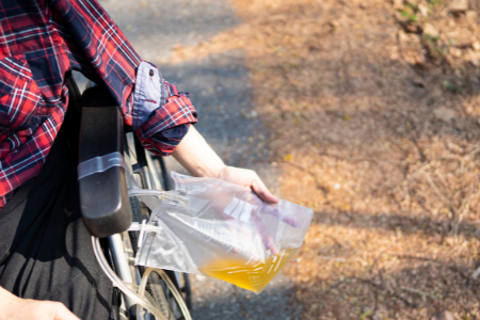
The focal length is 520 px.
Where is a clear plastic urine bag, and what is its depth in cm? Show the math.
Location: (222, 233)
Edge pixels: (132, 228), (303, 239)
Apparent size = √((303 - 132)² + (239 - 228)²) = 171 px
Physical size ≈ 24.7 cm
Distance from the camera = focal length · physical size / apparent size = 520 · 24.7 / 171 = 75.1 cm
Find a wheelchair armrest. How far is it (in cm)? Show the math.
Location: (111, 180)
Edge pixels: (97, 86), (107, 236)
Apparent size = √((107 - 97)² + (236 - 86)²) = 150 px
Physical size ≈ 17.7 cm
Distance from the camera = focal length · physical size / apparent size = 520 · 17.7 / 150 = 61.4 cm
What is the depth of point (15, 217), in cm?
68.1
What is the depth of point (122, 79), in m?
0.730
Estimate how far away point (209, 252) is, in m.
0.738
